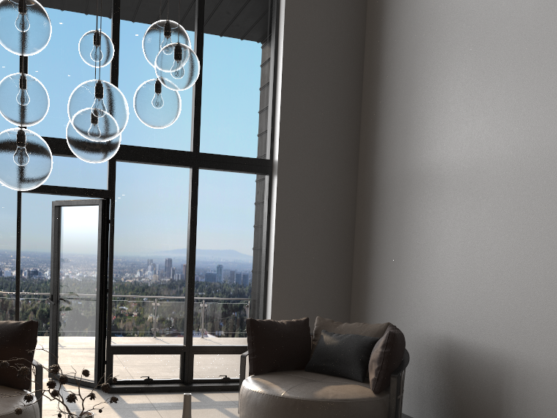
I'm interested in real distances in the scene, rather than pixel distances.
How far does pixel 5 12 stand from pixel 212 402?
4.26 m

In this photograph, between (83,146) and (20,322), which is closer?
(83,146)

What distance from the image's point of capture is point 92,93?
2.55 metres

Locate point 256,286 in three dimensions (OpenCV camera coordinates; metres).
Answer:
(-0.25, 0.86, 7.12)

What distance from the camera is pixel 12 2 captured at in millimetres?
2753

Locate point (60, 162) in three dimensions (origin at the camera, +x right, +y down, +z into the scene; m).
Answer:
(-2.18, -0.46, 6.50)

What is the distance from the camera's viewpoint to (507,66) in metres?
5.15

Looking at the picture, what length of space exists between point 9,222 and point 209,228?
6.65 ft

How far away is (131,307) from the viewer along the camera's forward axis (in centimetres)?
662

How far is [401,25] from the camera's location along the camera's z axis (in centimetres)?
675

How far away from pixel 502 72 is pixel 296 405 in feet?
9.87

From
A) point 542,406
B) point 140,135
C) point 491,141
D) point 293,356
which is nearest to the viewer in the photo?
point 542,406

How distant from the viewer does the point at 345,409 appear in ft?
15.3

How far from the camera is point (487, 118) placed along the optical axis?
531 centimetres

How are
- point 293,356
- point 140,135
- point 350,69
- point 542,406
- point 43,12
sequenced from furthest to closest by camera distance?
1. point 350,69
2. point 140,135
3. point 293,356
4. point 542,406
5. point 43,12

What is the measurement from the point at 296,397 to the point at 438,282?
1.77 meters

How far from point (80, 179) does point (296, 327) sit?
266cm

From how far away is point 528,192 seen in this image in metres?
4.77

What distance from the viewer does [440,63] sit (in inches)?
237

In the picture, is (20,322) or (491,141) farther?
(491,141)

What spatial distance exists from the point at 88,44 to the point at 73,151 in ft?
1.91

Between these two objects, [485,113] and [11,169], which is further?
[485,113]

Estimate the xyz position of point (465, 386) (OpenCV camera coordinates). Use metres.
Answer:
(1.54, 1.45, 5.16)
